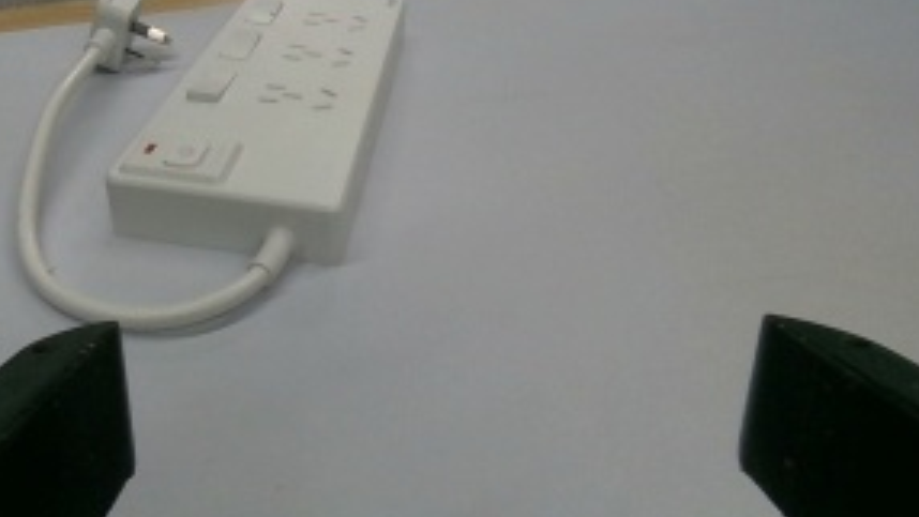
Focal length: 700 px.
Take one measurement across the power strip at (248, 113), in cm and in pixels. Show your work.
Actual size ≈ 8.8 cm
Endpoints: (171, 94), (371, 144)
Size in the image = √((371 − 171)² + (144 − 94)²) = 206 px
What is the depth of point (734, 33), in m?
0.45
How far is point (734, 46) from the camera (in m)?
0.43
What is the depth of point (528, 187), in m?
0.30
